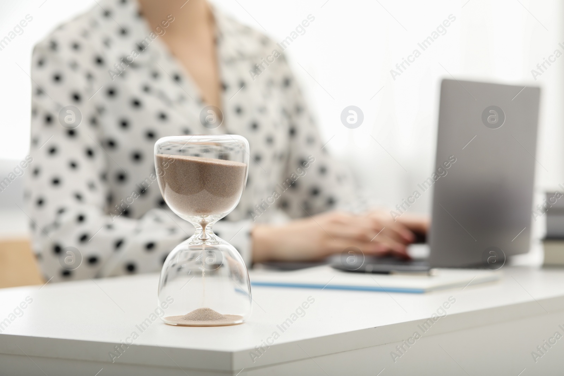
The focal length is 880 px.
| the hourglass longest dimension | 5.9 in |
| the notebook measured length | 9.9 in |
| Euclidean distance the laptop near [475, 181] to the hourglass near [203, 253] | 15.2 in |
